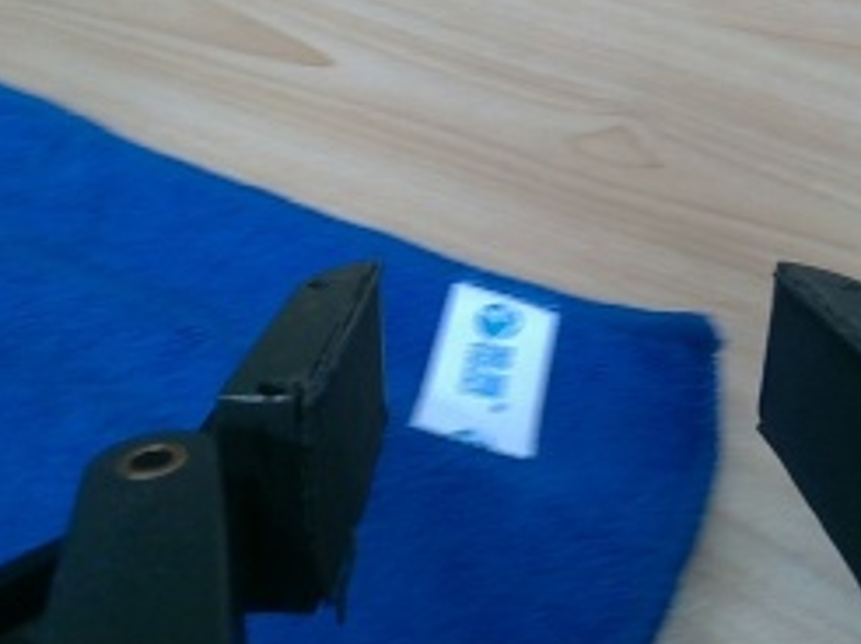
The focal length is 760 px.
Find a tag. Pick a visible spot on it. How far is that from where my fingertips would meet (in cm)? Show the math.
Where the fingertips would meet: pixel (569, 313), depth ~ 11.2 cm
Tag: pixel (481, 390), depth ~ 14.2 cm
Ahead = object depth - fingertip depth = 14.2 - 11.2 = 3.0 cm
Right of the fingertips ~ -1.4 cm
Down from the fingertips ~ 1.6 cm
Straight-line distance = sqrt(ahead**2 + right**2 + down**2) = sqrt(3.0**2 + (-1.4)**2 + 1.6**2) = 3.7 cm
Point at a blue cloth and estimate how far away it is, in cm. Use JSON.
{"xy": [33, 278], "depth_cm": 15.5}
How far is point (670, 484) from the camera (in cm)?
13.3
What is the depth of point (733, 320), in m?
0.15
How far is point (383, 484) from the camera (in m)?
0.13
